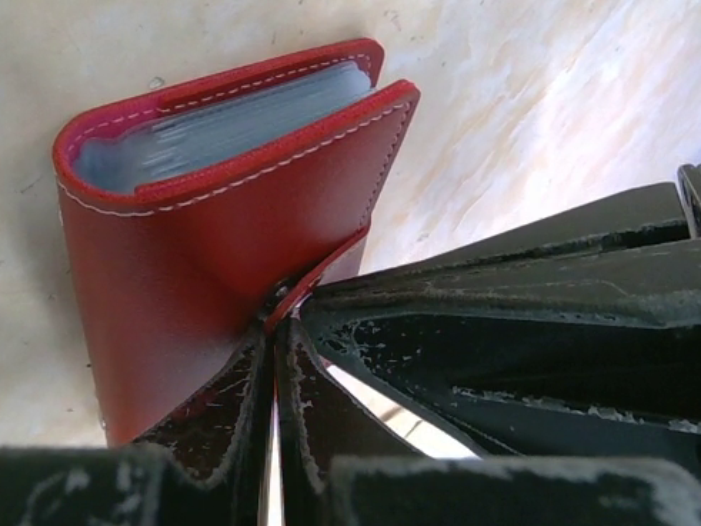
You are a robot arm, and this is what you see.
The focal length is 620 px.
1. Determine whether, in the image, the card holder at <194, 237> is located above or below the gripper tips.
above
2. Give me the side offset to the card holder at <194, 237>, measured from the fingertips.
0.5 in to the left
